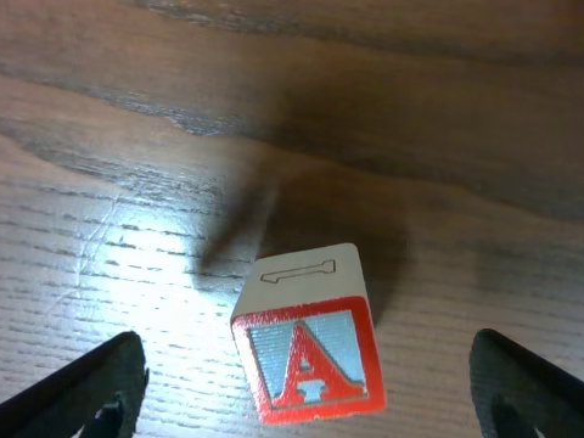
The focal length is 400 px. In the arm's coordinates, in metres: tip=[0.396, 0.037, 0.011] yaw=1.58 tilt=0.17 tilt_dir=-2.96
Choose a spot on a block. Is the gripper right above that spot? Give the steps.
Block: at (301, 314)
Going straight down, the gripper lands at: (301, 362)
Error right in the picture ≈ 0.000 m
Error up in the picture ≈ 0.017 m
Picture right, in the arm's axes = (cos(yaw), sin(yaw)) = (cos(1.58), sin(1.58)) = (-0.009, 1.000)
Picture up, in the arm's axes = (-sin(yaw), cos(yaw)) = (-1.000, -0.009)
Move = error right × picture right + error up × picture up = 0.000 × (-0.009, 1.000) + 0.017 × (-1.000, -0.009) = (-0.017, 0.000) m
New position = tip + move = (0.396, 0.037) + (-0.017, 0.000) = (0.379, 0.037) m
Distance to move = √((-0.017)² + 0.000²) = 0.017 m
Lined up (within 0.02 m)? 0.017 < 0.02, so yes
